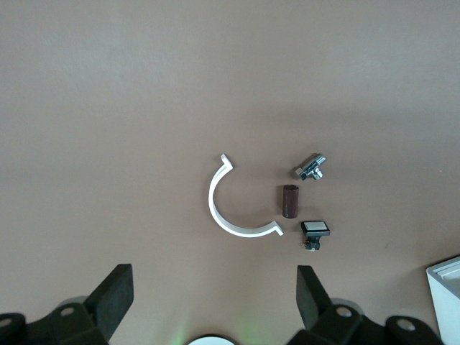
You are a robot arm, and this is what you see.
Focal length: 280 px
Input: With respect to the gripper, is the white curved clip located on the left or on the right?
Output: right
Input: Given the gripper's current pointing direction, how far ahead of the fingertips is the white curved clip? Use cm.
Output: roughly 39.0cm
